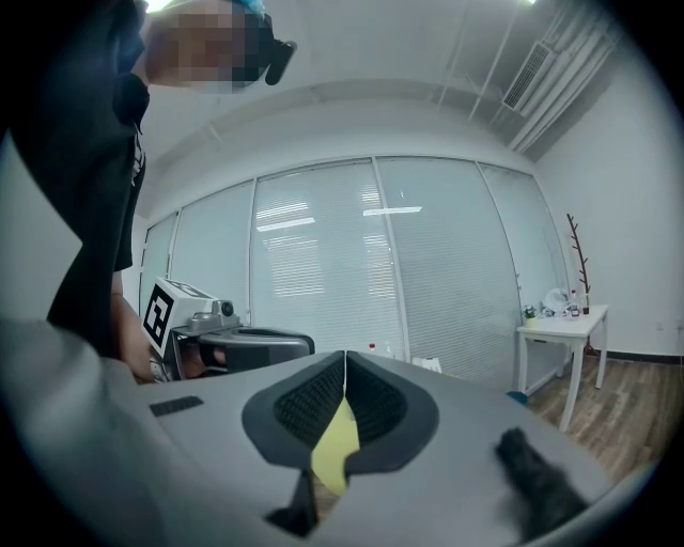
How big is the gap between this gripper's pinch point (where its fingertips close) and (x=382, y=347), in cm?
87.7

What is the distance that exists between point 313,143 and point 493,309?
2.140 m

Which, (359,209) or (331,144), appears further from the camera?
(331,144)

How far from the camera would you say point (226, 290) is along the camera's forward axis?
1128 mm

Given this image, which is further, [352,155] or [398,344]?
[352,155]

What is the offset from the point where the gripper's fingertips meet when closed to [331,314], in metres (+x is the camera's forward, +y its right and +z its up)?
(0.952, -0.081, -0.231)

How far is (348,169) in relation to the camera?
48.67 inches

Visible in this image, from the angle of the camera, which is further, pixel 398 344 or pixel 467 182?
pixel 467 182

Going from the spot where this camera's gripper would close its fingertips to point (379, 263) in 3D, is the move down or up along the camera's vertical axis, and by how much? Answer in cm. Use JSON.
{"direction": "up", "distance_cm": 11.6}

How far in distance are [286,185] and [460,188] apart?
1.512 m

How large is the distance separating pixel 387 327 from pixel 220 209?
178.4cm

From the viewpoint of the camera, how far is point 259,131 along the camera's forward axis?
56.20 inches

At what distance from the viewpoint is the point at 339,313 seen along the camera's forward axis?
1.057 metres

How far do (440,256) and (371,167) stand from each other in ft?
3.052

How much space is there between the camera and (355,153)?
4.117ft

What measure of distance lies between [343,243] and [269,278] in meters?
0.602

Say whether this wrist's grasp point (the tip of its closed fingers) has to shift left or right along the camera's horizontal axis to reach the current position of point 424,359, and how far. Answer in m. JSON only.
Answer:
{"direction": "right", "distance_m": 0.490}

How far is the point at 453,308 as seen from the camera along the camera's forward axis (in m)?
0.996

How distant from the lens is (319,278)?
1104 mm

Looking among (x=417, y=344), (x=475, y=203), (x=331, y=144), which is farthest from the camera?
(x=331, y=144)

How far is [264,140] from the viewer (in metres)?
1.386

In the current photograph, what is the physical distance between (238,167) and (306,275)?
1443 mm

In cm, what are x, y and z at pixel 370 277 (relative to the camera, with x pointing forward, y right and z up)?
(108.0, 17.2, -3.3)

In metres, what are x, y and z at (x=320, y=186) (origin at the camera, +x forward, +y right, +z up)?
(1.226, -0.205, 0.710)

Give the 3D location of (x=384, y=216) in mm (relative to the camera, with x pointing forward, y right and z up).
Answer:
(1141, 291, 417)

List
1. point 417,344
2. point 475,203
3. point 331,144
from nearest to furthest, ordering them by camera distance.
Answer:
point 417,344 < point 475,203 < point 331,144

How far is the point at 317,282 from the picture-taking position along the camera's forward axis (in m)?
1.099
